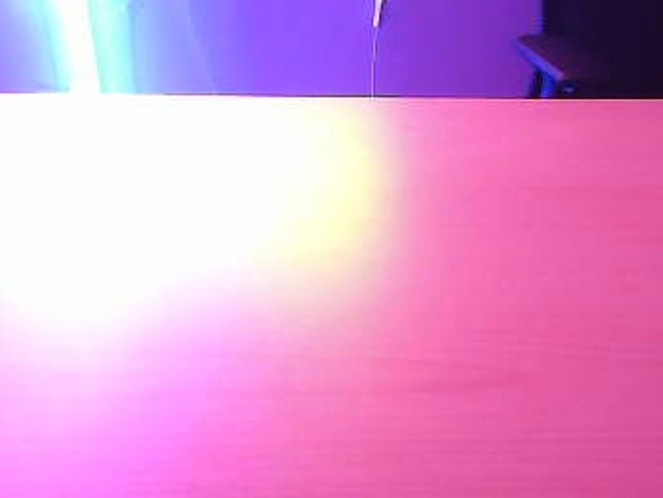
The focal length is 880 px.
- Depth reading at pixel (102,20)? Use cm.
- About 196.7 cm.
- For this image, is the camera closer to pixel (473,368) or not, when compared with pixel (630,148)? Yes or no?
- Yes.
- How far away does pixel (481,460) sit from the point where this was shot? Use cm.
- About 34.0 cm.
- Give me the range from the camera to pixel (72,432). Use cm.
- About 36.9 cm.
